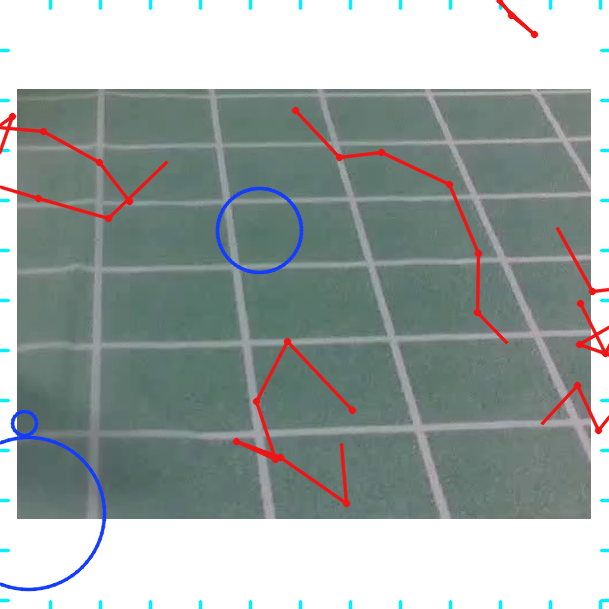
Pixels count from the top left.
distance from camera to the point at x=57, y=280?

About 13.8 inches.

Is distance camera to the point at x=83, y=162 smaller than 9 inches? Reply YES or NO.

NO.

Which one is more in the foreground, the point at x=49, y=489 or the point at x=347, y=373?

The point at x=49, y=489.

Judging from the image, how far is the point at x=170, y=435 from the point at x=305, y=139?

About 6.7 inches.

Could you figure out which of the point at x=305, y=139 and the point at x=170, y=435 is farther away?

The point at x=305, y=139.

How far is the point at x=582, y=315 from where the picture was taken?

About 14.0 inches.

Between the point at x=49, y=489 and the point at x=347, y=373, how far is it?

About 3.9 inches.

